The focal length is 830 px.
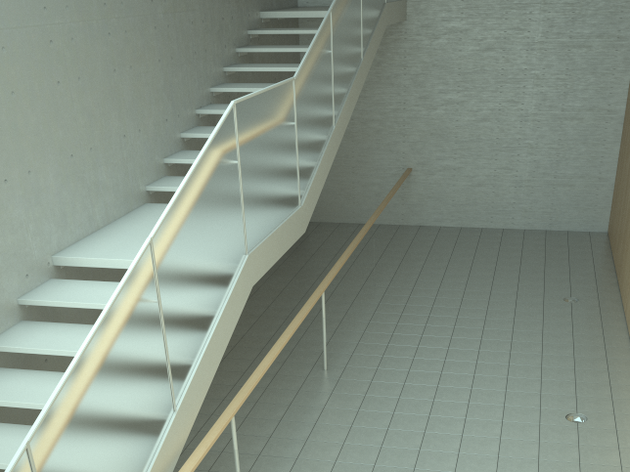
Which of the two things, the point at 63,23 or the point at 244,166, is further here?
the point at 63,23

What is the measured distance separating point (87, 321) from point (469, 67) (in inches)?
307

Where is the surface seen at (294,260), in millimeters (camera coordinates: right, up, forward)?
(-278, -344, 12094)

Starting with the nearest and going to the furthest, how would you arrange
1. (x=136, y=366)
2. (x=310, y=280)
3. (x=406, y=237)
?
(x=136, y=366)
(x=310, y=280)
(x=406, y=237)

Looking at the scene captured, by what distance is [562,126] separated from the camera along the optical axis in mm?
12908

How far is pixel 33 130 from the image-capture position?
6545 millimetres

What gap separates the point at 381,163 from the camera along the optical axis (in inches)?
539

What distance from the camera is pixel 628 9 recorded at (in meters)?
12.4

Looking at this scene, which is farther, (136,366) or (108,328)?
(136,366)

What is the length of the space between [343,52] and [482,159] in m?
4.61

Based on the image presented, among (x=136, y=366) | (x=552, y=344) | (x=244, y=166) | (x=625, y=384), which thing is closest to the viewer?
(x=136, y=366)

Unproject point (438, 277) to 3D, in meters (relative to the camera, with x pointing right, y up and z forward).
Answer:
(1.62, -0.52, 11.18)

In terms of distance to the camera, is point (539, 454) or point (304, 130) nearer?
point (539, 454)

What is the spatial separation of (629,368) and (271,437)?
370cm

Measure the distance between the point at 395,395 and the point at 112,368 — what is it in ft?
13.1

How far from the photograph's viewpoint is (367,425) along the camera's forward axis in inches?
281

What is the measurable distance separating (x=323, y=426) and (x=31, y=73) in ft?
11.2

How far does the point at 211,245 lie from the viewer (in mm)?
5617

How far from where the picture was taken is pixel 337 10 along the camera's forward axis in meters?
8.94

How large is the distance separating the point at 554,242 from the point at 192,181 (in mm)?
8425

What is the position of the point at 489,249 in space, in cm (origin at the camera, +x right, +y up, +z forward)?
(250, -19, 1234)

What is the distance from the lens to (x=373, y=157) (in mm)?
13690

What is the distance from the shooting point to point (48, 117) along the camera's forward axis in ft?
22.1
